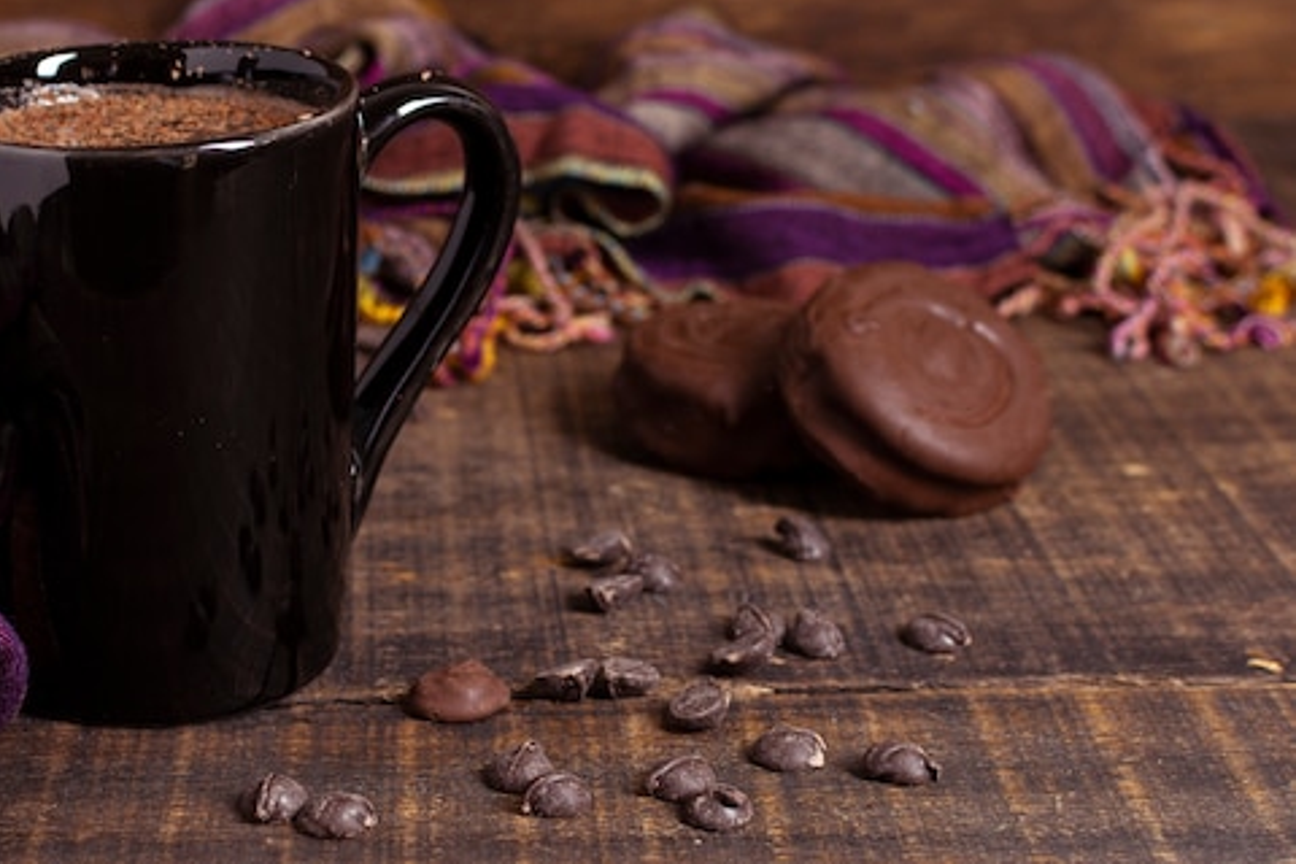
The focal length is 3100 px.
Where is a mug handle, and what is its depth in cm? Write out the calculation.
Position in the image: (449, 265)
Edge pixels: (352, 525), (465, 87)
Size in the image = √((465 - 352)² + (525 - 87)²) = 452 px
Physical size ≈ 8.8 cm
Distance = focal length × physical size / size in the image = 3100 × 8.8 / 452 = 60.4 cm
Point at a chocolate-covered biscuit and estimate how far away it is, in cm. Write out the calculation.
Position in the image: (916, 390)
Edge pixels: (803, 309), (1030, 471)
Size in the image = √((1030 - 803)² + (471 - 309)²) = 279 px
Physical size ≈ 5.9 cm
Distance = focal length × physical size / size in the image = 3100 × 5.9 / 279 = 65.6 cm
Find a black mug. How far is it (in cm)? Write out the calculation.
Position in the image: (179, 368)
Edge pixels: (114, 719), (244, 44)
Size in the image = √((244 - 114)² + (719 - 44)²) = 687 px
Physical size ≈ 12.4 cm
Distance = focal length × physical size / size in the image = 3100 × 12.4 / 687 = 56.0 cm
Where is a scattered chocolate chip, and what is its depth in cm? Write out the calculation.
Position in the image: (457, 695)
Edge pixels: (406, 697), (508, 689)
Size in the image = √((508 - 406)² + (697 - 689)²) = 102 px
Physical size ≈ 1.9 cm
Distance = focal length × physical size / size in the image = 3100 × 1.9 / 102 = 57.7 cm
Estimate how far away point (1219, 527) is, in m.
0.659
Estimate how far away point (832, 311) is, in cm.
67.0
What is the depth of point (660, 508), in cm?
67.1
